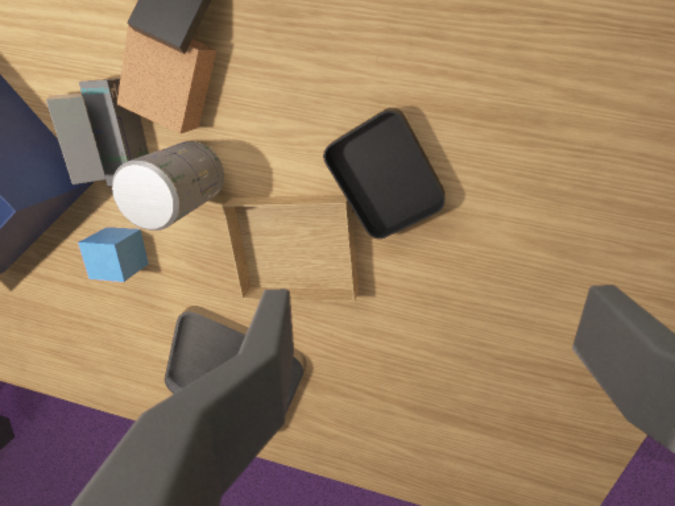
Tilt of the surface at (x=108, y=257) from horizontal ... 0 degrees
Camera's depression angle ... 62 degrees
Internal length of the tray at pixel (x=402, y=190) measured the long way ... 11.6 cm
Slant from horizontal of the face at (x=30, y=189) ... 90 degrees
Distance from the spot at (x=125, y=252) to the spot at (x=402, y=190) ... 36.2 cm
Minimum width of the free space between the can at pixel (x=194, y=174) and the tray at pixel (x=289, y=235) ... 1.6 cm
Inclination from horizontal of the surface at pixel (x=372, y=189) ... 0 degrees
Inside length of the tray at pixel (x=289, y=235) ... 14.6 cm
